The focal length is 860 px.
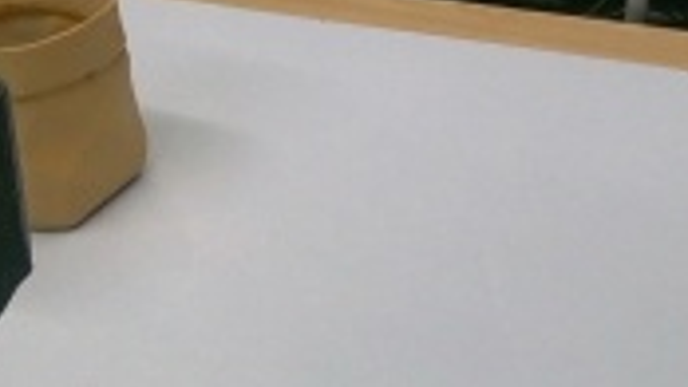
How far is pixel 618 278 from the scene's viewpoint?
29.0 centimetres

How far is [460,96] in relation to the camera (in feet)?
1.318

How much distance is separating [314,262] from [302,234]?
0.017 metres

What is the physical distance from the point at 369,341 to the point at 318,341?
1.6cm

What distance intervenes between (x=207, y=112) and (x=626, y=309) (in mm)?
213

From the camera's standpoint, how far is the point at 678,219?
31.4 cm

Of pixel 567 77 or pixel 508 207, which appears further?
pixel 567 77

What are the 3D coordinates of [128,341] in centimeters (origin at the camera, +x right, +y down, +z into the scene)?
(-6.8, 4.6, 28.1)

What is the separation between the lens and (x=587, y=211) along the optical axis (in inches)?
12.70

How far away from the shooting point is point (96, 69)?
311 millimetres

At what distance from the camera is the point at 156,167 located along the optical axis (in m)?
0.365

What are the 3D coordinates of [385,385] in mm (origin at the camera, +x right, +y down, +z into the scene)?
(12, 55, 260)

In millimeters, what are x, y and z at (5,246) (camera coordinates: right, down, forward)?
(-34, 5, 88)

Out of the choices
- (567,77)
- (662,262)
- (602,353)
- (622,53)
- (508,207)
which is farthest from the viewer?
(622,53)

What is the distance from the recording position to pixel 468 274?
0.298 m

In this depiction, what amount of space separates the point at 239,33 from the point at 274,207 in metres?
0.173

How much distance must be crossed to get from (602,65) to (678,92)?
0.041 metres

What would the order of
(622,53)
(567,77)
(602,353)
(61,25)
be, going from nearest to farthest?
(602,353), (61,25), (567,77), (622,53)

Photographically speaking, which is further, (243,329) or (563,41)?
(563,41)

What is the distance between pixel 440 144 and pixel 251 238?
9.6 centimetres

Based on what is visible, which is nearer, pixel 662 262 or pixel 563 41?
pixel 662 262

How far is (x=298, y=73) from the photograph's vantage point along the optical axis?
1.420 ft

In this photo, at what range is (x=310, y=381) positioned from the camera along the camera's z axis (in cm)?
26.3
